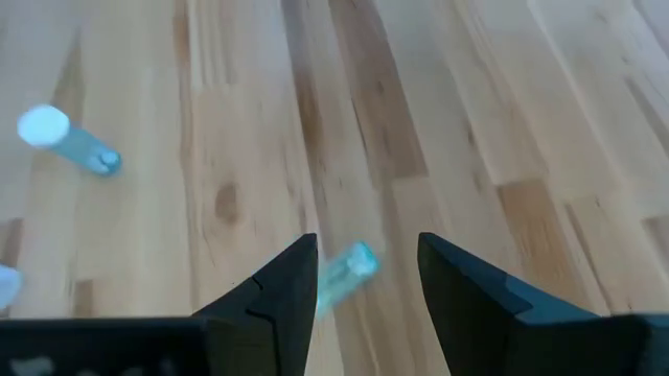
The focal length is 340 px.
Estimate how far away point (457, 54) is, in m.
0.29
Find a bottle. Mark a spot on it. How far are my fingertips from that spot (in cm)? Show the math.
Where the fingertips would meet: pixel (374, 246), depth ≈ 10.9 cm
Bottle: pixel (345, 269), depth ≈ 21.8 cm
Ahead = object depth - fingertip depth = 21.8 - 10.9 = 10.9 cm
Right of the fingertips ≈ -0.8 cm
Down from the fingertips ≈ 3.4 cm
Total distance = √(ahead² + right² + down²) = √(10.9² + (-0.8)² + 3.4²) = 11.4 cm
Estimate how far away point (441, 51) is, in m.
0.29
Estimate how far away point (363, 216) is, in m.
0.24
